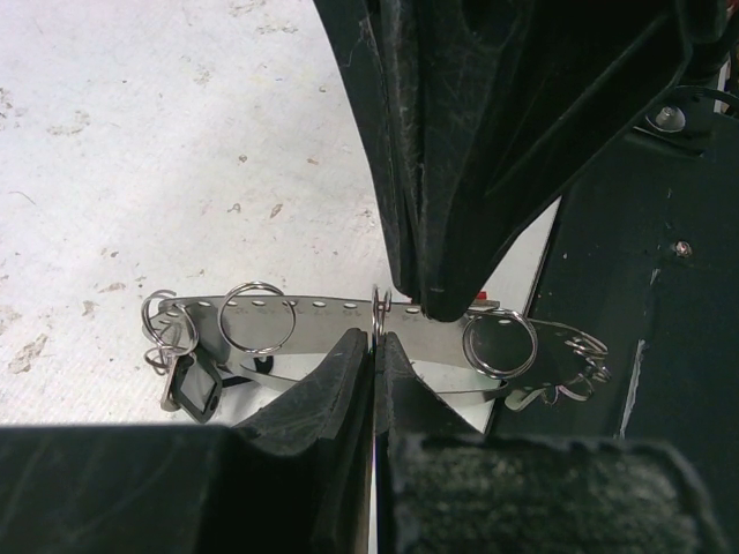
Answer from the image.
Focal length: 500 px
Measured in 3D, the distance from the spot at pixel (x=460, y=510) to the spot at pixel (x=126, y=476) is 0.8 in.
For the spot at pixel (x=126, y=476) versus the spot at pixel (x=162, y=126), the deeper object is the spot at pixel (x=162, y=126).
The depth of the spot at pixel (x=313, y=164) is 12.5 in.
